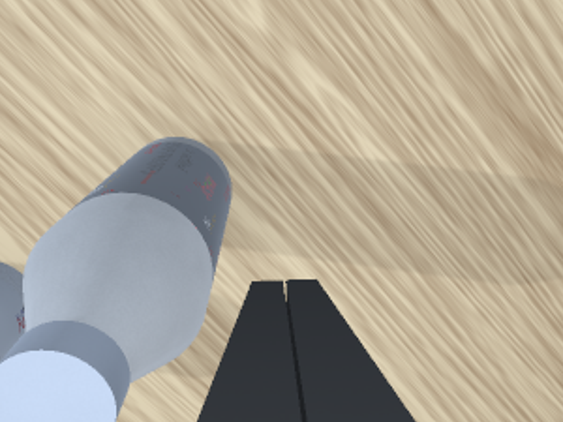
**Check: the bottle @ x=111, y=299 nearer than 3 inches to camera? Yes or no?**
no

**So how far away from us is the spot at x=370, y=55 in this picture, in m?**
It's roughly 0.277 meters from the lens.

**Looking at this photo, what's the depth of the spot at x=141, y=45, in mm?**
That's 273 millimeters.

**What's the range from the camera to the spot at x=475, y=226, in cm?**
Around 30.8 centimeters.

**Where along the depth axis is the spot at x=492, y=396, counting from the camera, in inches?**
That's 13.5 inches.

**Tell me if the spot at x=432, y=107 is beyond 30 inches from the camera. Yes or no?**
no

